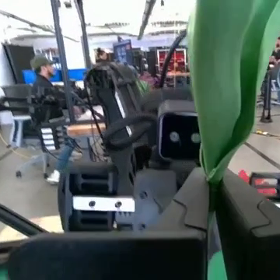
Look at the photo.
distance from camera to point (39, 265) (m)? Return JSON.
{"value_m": 0.038}
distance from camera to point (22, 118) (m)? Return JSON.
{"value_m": 2.361}
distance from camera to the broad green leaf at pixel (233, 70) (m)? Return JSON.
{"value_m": 0.078}
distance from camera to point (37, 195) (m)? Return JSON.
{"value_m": 2.771}
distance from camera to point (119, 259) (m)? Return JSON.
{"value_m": 0.035}
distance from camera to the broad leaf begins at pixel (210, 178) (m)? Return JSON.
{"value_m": 0.086}
